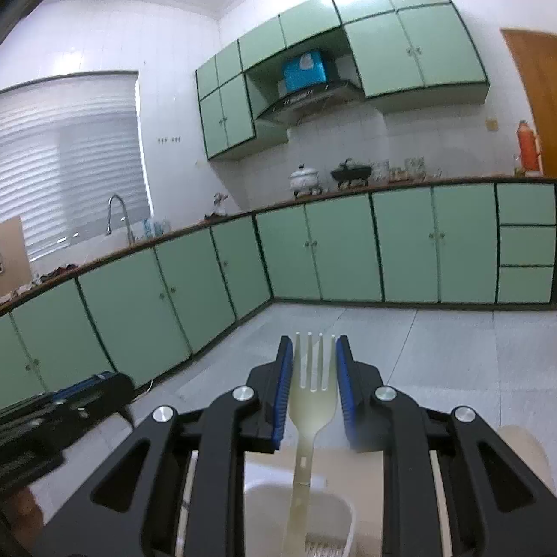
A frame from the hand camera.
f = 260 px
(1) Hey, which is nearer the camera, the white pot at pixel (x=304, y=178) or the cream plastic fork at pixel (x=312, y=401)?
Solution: cream plastic fork
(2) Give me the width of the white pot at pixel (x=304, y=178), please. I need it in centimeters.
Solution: 20.9
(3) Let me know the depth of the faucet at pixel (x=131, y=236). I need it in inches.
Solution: 57.9
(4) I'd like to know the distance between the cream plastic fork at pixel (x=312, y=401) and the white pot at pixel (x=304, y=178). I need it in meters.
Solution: 1.925
